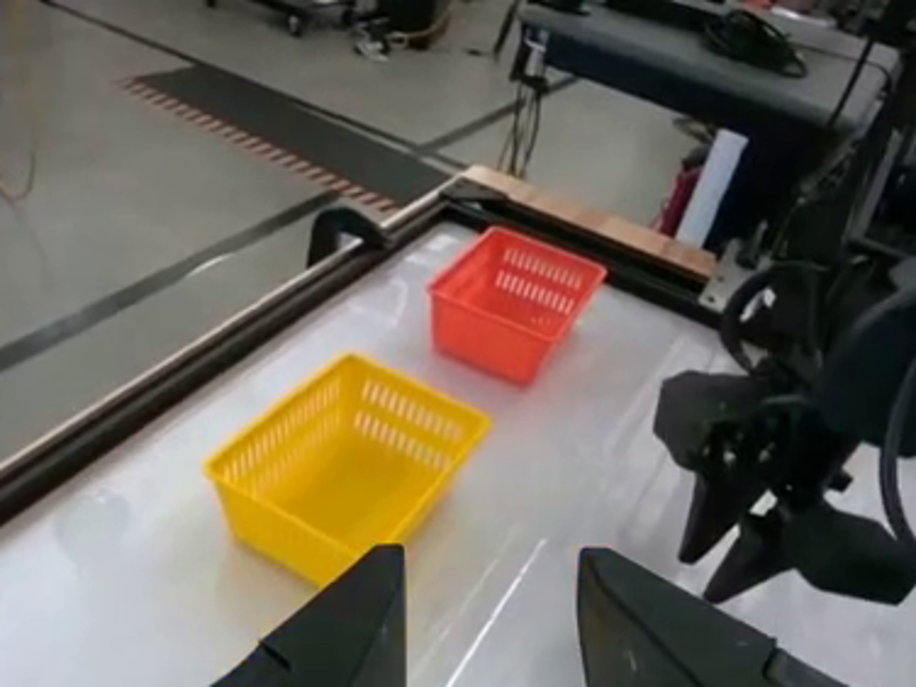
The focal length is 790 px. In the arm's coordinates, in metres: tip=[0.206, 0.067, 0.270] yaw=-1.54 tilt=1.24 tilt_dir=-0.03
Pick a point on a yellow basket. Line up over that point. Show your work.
Yellow basket: at (332, 473)
Spot straight below the gripper: below the picture
Error right in the picture ≈ -0.023 m
Error up in the picture ≈ 0.315 m
Picture right, in the arm's axes = (cos(yaw), sin(yaw)) = (cos(-1.54), sin(-1.54)) = (0.031, -1.000)
Picture up, in the arm's axes = (-sin(yaw), cos(yaw)) = (1.000, 0.031)
Move = error right × picture right + error up × picture up = -0.023 × (0.031, -1.000) + 0.315 × (1.000, 0.031) = (0.314, 0.033) m
New position = tip + move = (0.206, 0.067) + (0.314, 0.033) = (0.520, 0.100) m
Distance to move = √(0.314² + 0.033²) = 0.316 m
Lined up to begin with (within 0.02 m)? 0.316 ≥ 0.02, so no
